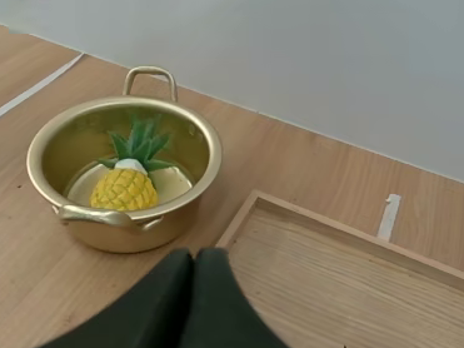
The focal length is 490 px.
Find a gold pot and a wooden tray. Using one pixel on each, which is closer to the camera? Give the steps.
Gold pot: at (66, 147), depth ≈ 45.9 cm
Wooden tray: at (437, 346), depth ≈ 37.7 cm
Depths: 37.7 < 45.9
Answer: wooden tray
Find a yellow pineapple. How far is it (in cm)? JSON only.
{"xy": [125, 189], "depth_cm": 40.3}
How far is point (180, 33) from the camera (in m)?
0.591
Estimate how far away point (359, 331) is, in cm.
38.0
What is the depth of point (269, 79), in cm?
57.6
